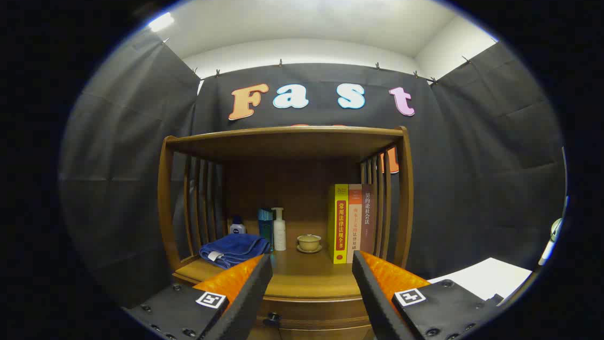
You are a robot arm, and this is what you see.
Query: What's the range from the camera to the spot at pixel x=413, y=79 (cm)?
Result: 106.9 cm.
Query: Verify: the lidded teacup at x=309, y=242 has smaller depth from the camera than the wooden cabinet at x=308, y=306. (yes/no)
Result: No.
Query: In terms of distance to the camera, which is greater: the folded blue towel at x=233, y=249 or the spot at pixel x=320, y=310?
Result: The folded blue towel at x=233, y=249.
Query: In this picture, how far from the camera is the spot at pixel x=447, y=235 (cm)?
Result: 79.7 cm.
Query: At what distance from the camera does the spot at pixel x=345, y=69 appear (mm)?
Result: 1094 mm.
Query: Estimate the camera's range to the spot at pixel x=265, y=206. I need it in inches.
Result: 25.6 in.
